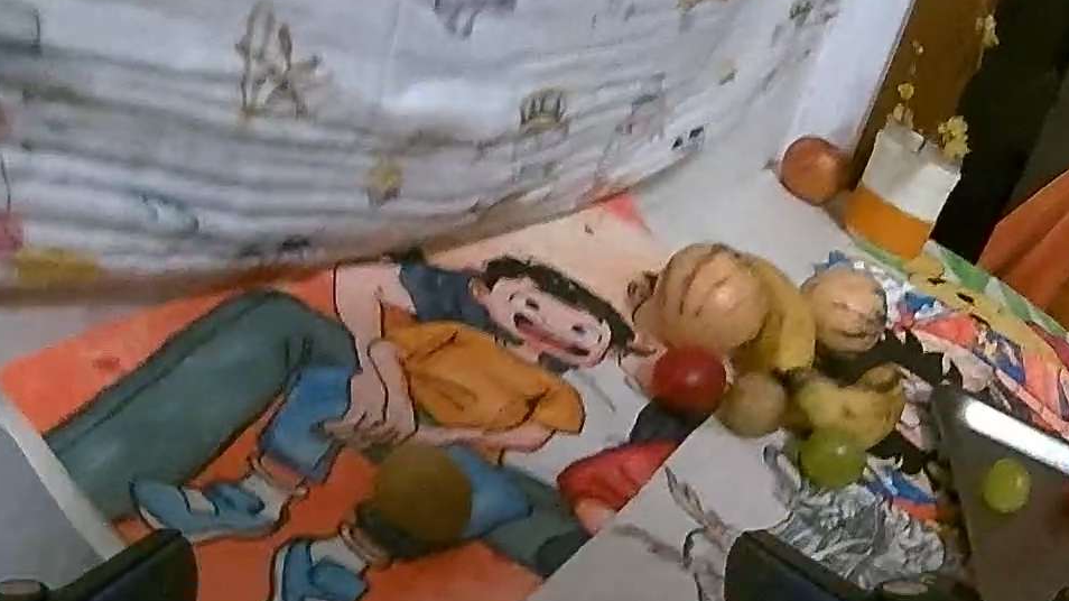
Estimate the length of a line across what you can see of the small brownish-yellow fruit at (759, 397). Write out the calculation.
Actual size ≈ 2.8 cm
Edges: (739, 436), (771, 375)
Size in pixels = sqrt((771 - 739)^2 + (436 - 375)^2) = 69 px
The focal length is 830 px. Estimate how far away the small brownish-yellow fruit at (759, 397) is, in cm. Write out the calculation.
Depth = focal length * actual size / size in pixels = 830 * 2.8 / 69 = 33.7 cm
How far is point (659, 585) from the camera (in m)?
0.235
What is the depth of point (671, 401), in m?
0.325
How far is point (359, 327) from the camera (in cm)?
30.0
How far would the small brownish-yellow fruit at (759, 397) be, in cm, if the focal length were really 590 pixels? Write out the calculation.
Depth = focal length * actual size / size in pixels = 590 * 2.8 / 69 = 23.9 cm
